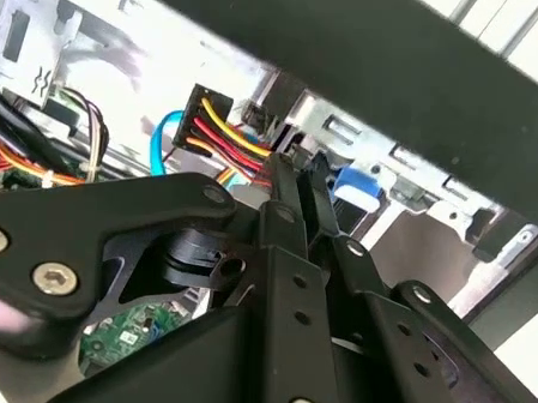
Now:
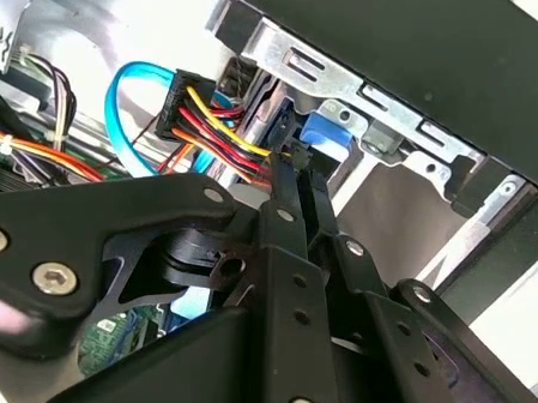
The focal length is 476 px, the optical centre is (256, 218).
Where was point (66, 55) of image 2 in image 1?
[95, 85]
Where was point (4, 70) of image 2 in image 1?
[42, 105]
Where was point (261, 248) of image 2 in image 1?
on the gripper
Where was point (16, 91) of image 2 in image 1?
[48, 120]
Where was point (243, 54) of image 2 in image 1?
[287, 119]
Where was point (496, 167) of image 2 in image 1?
[515, 218]
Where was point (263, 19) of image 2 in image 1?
[305, 89]
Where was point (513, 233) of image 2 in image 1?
[529, 277]
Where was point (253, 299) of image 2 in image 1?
on the gripper
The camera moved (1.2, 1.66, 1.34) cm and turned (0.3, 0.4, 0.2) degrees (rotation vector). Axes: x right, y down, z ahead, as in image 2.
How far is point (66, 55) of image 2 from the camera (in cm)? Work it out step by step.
In image 1: (95, 85)
Lens distortion: small
Without the rotation = (95, 85) rotated by (-0.3, -0.4, -0.2) degrees = (91, 88)
Disparity in y = 88 - 55 = 33 px
Pixels from centre = 88 - 218 = -130 px
Depth = (focal length × move down - pixels from centre × move ahead) / disparity = (476 × 1.66 - (-130) × 1.34) / 33 = (790.16 - (-174.2)) / 33 = 964.36 / 33 = 29.2 cm
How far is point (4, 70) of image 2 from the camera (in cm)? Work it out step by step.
In image 1: (42, 105)
Lens distortion: small
Without the rotation = (42, 105) rotated by (-0.3, -0.4, -0.2) degrees = (38, 108)
Disparity in y = 108 - 70 = 38 px
Pixels from centre = 108 - 218 = -110 px
Depth = (focal length × move down - pixels from centre × move ahead) / disparity = (476 × 1.66 - (-110) × 1.34) / 38 = (790.16 - (-147.4)) / 38 = 937.56 / 38 = 24.7 cm
